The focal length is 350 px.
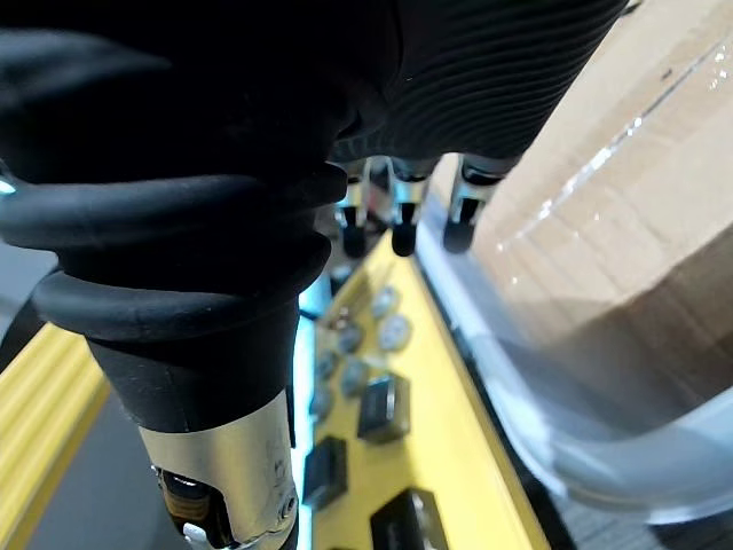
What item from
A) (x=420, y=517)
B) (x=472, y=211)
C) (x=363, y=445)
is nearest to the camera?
(x=472, y=211)

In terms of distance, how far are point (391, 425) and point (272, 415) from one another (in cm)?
57.3

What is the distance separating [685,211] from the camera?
173mm

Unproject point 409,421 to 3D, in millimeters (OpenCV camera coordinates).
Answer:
(89, 223, 595)

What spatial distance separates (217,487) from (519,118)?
0.318 ft

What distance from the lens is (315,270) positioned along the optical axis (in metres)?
0.062

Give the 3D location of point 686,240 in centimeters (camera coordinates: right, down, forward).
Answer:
(16.2, -2.5, 16.9)

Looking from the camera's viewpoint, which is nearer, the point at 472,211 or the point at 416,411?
the point at 472,211

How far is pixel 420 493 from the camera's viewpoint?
19.71 inches

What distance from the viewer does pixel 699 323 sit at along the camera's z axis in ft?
0.513

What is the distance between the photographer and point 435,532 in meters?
0.460

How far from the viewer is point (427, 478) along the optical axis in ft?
1.690

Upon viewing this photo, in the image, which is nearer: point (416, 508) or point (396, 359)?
point (416, 508)

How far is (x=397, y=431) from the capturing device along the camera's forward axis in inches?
23.41

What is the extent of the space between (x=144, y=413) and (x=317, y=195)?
0.158 ft

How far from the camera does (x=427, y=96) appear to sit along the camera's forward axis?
0.068 metres

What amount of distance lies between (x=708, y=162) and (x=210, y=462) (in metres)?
0.251

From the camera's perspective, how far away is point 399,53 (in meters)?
0.056

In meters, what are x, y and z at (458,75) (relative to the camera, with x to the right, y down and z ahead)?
(0.018, -0.039, 0.063)

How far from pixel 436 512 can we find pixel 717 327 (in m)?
0.440

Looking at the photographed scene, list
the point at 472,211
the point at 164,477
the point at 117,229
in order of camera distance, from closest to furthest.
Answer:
the point at 117,229
the point at 164,477
the point at 472,211
